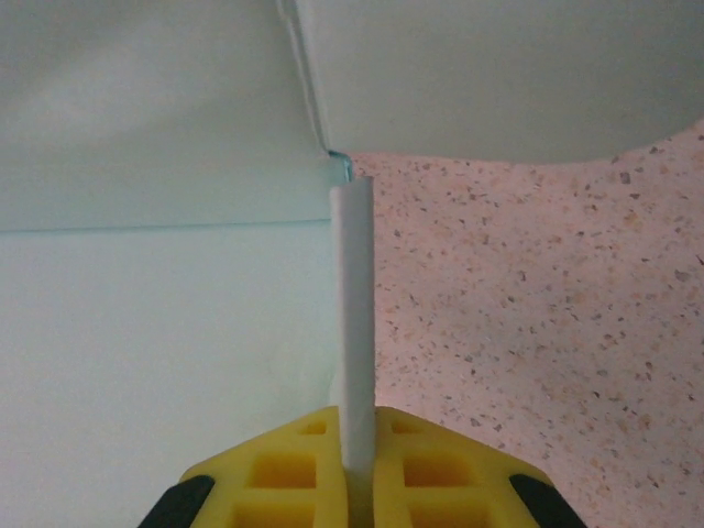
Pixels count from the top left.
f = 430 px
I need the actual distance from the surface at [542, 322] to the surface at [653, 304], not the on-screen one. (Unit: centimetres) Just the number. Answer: 3.8
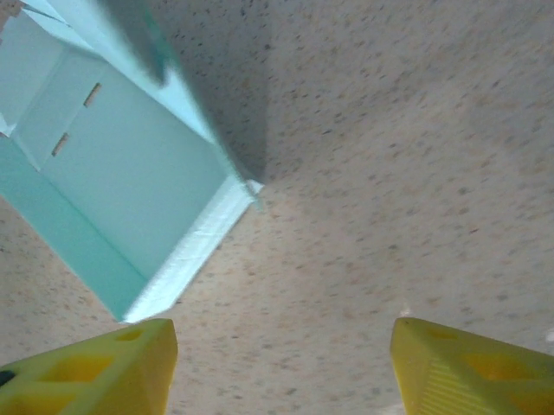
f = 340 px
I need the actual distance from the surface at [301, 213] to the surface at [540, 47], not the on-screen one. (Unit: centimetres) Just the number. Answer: 15.2
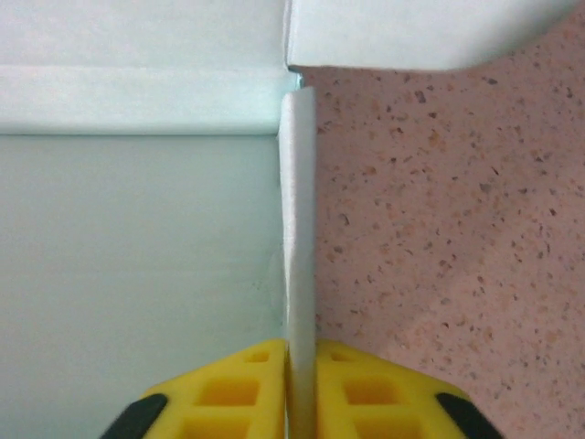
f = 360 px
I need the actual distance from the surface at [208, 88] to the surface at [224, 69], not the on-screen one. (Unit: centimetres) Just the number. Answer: 0.8
